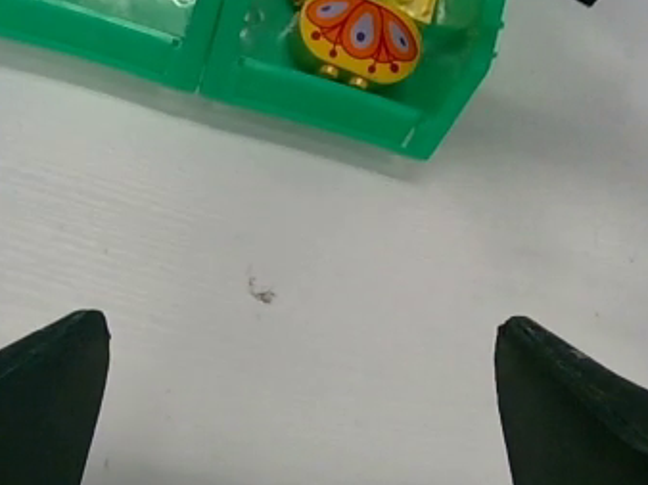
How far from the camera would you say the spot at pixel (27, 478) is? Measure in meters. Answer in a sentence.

The depth of the spot at pixel (27, 478) is 0.111 m.

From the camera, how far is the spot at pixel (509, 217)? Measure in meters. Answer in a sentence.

The range from the camera to the spot at pixel (509, 217) is 0.423 m.

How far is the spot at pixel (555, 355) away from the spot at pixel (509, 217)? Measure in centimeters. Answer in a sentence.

The spot at pixel (509, 217) lies at a distance from the spot at pixel (555, 355) of about 31.5 cm.

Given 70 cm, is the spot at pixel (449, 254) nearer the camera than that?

Yes

